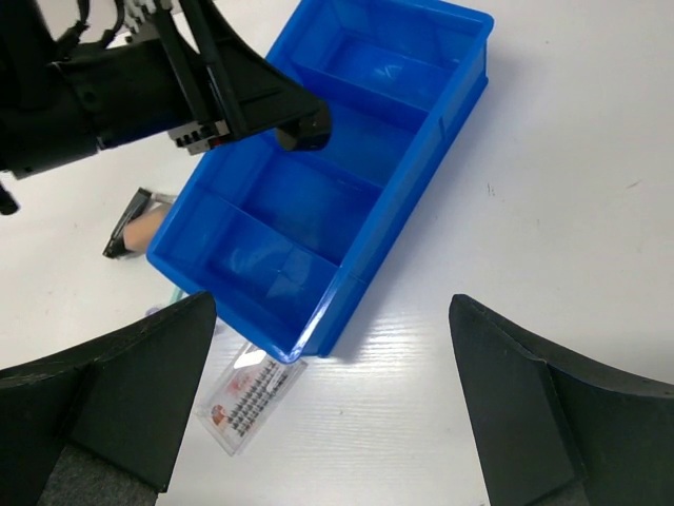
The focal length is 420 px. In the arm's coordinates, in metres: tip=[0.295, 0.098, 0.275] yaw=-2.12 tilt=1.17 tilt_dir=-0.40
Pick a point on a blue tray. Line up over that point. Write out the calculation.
Blue tray: pixel (286, 234)
Where the gripper would land: (435, 342)
Gap right in the picture ≈ -0.153 m
Gap up in the picture ≈ 0.118 m
Picture right, in the arm's axes = (cos(yaw), sin(yaw)) = (cos(-2.12), sin(-2.12)) = (-0.522, -0.853)
Picture up, in the arm's axes = (-sin(yaw), cos(yaw)) = (0.853, -0.522)
Move = gap right × picture right + gap up × picture up = -0.153 × (-0.522, -0.853) + 0.118 × (0.853, -0.522) = (0.181, 0.069) m
Target = tip + move = (0.295, 0.098) + (0.181, 0.069) = (0.476, 0.167) m
Length of the move = √(0.181² + 0.069²) = 0.194 m
Already lined up (within 0.02 m)? 0.194 ≥ 0.02, so no
